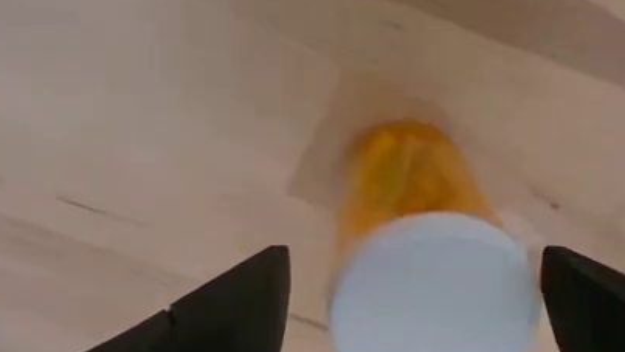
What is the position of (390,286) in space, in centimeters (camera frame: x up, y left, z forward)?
(-2.2, -1.6, 10.1)

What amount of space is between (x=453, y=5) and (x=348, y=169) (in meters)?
0.06

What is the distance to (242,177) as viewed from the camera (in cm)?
16.7

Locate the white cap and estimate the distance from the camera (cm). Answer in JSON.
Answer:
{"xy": [424, 269], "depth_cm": 9.8}

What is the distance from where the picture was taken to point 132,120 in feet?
0.53

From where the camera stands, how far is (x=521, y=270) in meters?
0.10

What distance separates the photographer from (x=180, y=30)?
147 millimetres

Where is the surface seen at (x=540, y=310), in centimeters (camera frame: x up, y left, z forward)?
(-2.9, -4.8, 10.2)

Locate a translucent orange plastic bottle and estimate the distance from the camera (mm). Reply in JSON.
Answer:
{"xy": [410, 191], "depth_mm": 110}

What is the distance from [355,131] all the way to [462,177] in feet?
0.14

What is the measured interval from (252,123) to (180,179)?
1.23 inches

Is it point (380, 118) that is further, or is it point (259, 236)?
point (259, 236)

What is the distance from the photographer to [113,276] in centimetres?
18.9

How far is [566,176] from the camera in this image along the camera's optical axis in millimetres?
159

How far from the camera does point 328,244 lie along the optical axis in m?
0.18

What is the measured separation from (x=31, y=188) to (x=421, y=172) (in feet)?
0.42

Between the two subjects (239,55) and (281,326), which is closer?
(281,326)

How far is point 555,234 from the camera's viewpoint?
0.556 ft

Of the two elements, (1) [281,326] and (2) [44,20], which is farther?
(2) [44,20]
